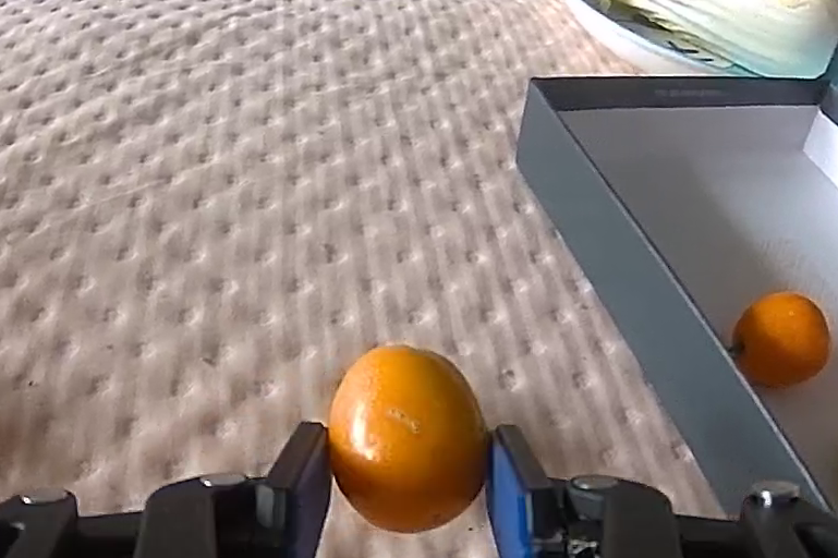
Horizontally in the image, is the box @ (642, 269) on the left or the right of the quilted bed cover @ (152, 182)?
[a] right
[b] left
[a] right
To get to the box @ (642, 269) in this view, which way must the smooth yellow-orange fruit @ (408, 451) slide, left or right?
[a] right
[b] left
[a] right
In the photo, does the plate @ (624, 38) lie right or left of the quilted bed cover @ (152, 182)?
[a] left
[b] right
[b] right
